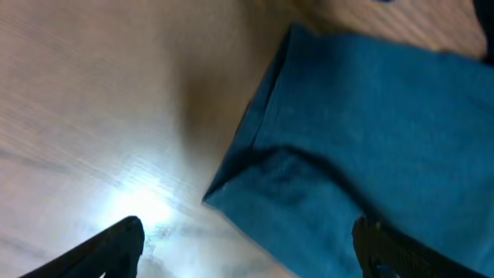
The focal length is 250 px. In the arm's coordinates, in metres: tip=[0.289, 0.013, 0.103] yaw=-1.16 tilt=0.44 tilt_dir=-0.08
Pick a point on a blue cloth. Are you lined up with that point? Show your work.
Blue cloth: at (364, 139)
Going straight down, the gripper lands at: (216, 169)
Offset right in the picture ≈ 0.137 m
Offset up in the picture ≈ 0.026 m
Picture right, in the arm's axes = (cos(yaw), sin(yaw)) = (cos(-1.16), sin(-1.16)) = (0.399, -0.917)
Picture up, in the arm's axes = (-sin(yaw), cos(yaw)) = (0.917, 0.399)
Move = offset right × picture right + offset up × picture up = 0.137 × (0.399, -0.917) + 0.026 × (0.917, 0.399) = (0.079, -0.115) m
New position = tip + move = (0.289, 0.013) + (0.079, -0.115) = (0.368, -0.102) m
Distance to move = √(0.079² + (-0.115)²) = 0.140 m
Lined up (within 0.02 m)? 0.140 ≥ 0.02, so no
